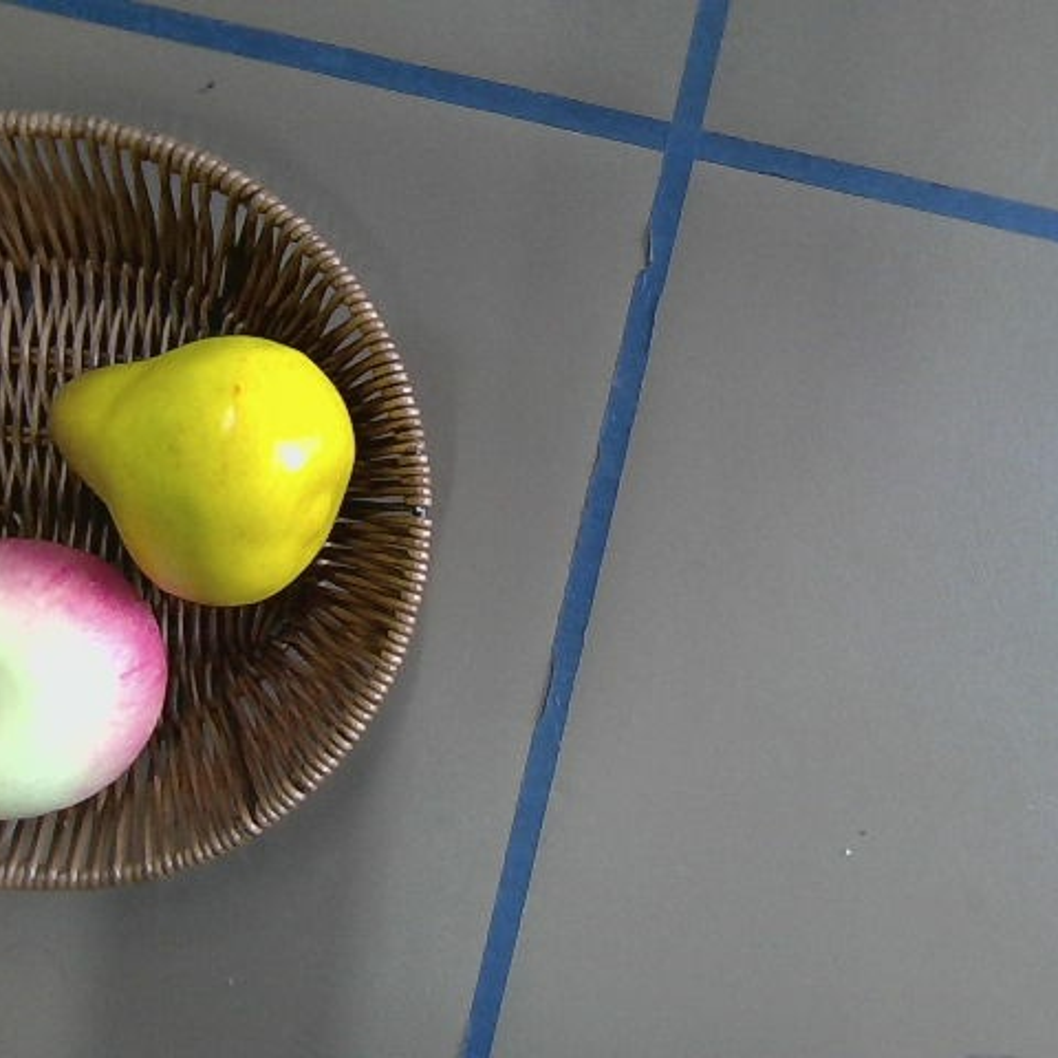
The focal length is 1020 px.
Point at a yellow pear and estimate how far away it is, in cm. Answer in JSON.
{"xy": [217, 446], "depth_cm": 26.6}
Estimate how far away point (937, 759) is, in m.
0.36
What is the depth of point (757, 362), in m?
0.35
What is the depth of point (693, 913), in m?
0.36
